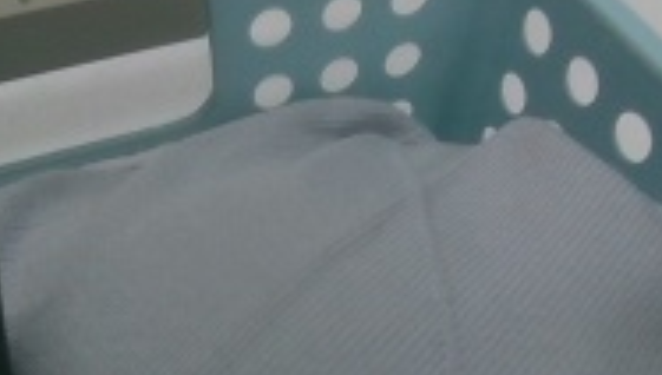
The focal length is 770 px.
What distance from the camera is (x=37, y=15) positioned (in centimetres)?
12.8

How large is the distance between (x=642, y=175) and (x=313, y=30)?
0.07 metres

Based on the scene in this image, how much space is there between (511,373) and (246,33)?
0.09m

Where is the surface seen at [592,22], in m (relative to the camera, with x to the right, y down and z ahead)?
(0.045, -0.029, 0.137)

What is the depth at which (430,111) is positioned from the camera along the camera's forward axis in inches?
7.08

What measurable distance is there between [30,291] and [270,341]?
0.03m

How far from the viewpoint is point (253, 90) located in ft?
0.51

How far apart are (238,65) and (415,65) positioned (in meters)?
0.04

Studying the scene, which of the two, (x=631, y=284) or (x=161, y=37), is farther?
(x=161, y=37)

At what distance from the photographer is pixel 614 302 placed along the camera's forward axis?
0.10 m

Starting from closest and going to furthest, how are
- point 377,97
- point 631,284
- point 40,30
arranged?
point 631,284 < point 40,30 < point 377,97

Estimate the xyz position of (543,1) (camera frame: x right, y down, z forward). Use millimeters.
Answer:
(39, -35, 147)

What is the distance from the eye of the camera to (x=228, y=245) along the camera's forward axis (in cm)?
10.3

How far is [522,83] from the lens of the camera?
0.518ft

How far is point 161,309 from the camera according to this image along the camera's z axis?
97mm

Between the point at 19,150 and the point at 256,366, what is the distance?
0.518 feet

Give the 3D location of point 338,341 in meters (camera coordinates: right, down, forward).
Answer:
(0.001, 0.017, 0.086)

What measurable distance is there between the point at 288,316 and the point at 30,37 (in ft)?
0.24

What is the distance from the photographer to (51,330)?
0.292 ft

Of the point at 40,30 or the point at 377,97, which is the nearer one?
the point at 40,30

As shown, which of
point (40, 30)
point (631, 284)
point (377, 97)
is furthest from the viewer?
point (377, 97)

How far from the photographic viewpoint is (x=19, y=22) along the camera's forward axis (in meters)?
0.13
